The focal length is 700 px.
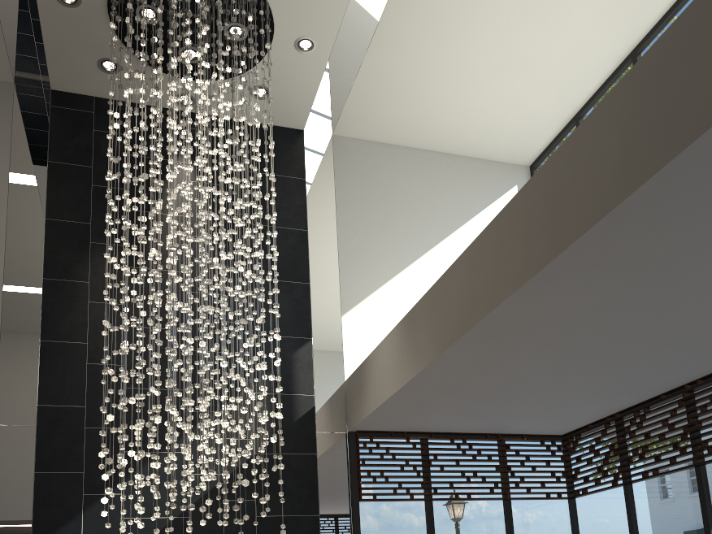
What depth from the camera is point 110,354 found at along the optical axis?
19.8 ft

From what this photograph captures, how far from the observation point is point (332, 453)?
20.4 ft

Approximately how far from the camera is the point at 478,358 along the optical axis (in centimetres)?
465

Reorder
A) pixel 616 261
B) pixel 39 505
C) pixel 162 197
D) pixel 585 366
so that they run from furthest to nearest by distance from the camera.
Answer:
pixel 162 197 > pixel 39 505 > pixel 585 366 > pixel 616 261

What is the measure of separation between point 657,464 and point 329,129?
4551mm

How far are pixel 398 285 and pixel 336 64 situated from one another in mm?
2034

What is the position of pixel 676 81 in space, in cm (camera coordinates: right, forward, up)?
(118, 281, 66)

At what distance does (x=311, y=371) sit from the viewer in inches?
257

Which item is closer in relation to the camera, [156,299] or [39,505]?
[156,299]

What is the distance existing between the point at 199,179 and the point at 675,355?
3555 millimetres

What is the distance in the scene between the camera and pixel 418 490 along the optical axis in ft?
20.6

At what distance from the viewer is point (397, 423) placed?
6135 millimetres

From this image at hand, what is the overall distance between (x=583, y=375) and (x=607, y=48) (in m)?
3.24

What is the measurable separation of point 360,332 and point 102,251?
2.42 metres

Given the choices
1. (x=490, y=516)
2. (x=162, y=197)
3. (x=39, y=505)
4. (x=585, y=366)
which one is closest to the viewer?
(x=585, y=366)

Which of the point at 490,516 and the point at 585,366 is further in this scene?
the point at 490,516

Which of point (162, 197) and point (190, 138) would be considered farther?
point (162, 197)

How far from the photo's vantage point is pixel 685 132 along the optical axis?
271 cm

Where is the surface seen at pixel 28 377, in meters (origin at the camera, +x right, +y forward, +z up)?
(-2.68, 5.77, -0.89)

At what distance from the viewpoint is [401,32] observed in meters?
6.62

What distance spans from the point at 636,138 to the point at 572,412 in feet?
12.0

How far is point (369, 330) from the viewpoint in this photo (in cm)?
689

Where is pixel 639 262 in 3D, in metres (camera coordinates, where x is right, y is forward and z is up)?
(1.37, 3.50, 0.02)
